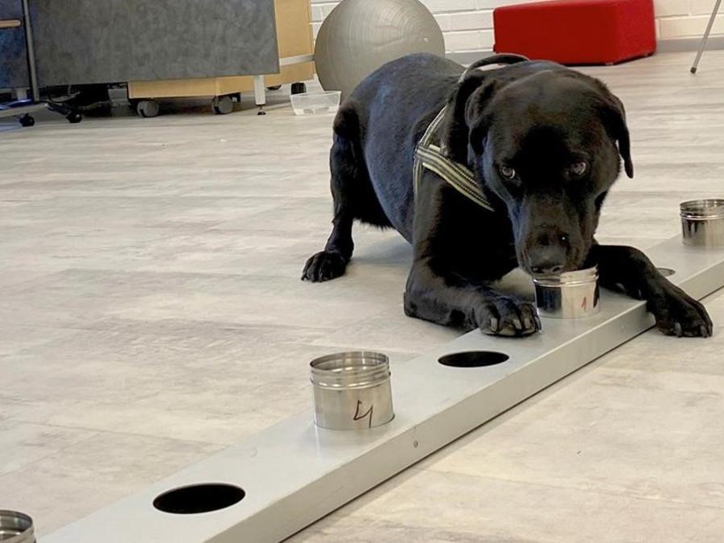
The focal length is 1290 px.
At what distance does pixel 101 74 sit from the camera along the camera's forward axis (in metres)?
7.45

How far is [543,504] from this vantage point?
140 cm

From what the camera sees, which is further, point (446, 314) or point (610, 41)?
point (610, 41)

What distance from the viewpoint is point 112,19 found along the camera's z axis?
7413 mm

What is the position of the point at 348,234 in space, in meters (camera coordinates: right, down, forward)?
(-0.03, -0.08, 2.84)

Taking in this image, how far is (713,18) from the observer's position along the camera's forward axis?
7.26 m

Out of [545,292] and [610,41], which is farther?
[610,41]

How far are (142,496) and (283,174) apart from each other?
3.06 m

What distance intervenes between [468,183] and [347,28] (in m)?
4.49

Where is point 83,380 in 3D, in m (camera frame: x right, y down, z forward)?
(-0.45, 0.18, 2.07)

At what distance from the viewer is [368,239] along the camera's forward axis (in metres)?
3.14

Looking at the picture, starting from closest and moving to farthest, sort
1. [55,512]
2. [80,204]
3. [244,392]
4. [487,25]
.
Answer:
[55,512] → [244,392] → [80,204] → [487,25]

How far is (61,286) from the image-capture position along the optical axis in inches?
112

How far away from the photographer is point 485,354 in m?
1.89

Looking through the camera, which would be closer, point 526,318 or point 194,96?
point 526,318

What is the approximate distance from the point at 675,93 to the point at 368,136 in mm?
3505

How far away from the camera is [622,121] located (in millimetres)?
2016

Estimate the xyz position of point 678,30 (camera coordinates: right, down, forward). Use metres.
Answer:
(2.07, -1.58, 8.41)

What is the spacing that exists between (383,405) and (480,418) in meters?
0.17

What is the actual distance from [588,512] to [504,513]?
0.09m

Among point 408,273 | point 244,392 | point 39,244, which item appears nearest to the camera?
point 244,392

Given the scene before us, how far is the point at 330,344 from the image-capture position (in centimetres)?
216

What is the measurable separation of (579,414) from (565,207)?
36cm
